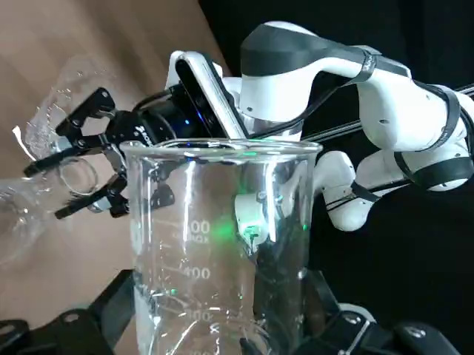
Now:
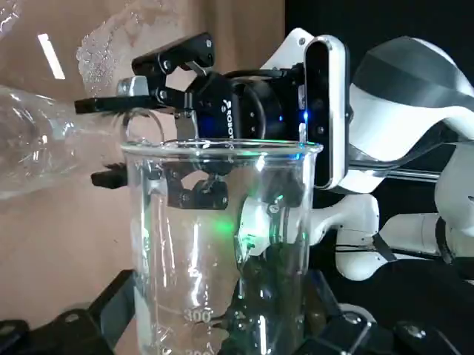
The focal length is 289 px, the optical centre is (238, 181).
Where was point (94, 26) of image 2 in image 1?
[33, 113]
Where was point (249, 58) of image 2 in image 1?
hidden
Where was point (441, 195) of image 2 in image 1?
[366, 128]
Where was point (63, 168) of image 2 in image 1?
[49, 226]
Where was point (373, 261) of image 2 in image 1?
[361, 206]
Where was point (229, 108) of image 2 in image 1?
[142, 131]
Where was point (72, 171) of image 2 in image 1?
[58, 225]
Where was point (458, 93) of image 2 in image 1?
[316, 50]
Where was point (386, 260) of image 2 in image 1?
[371, 201]
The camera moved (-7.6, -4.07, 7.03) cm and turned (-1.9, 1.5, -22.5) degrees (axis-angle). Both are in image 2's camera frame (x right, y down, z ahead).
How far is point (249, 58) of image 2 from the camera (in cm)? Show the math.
Match in image 1: hidden, so can't triangulate
Depth ≈ 81.6 cm
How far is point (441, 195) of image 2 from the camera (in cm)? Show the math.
Match in image 1: (366, 128)
Lens distortion: small
With the camera's turn undone = (366, 128) rotated by (1.9, -1.5, 22.5) degrees = (370, 170)
Shift in x = 370 − 441 = -71 px
Pixels from centre = 370 − 238 = 132 px
Depth = (focal length × move right − pixels from centre × move ahead) ÷ shift = (289 × (-7.6) − 132 × 7.03) ÷ (-71) = (-2196.4 − 927.96) ÷ (-71) = -3124.36 ÷ (-71) = 44.0 cm
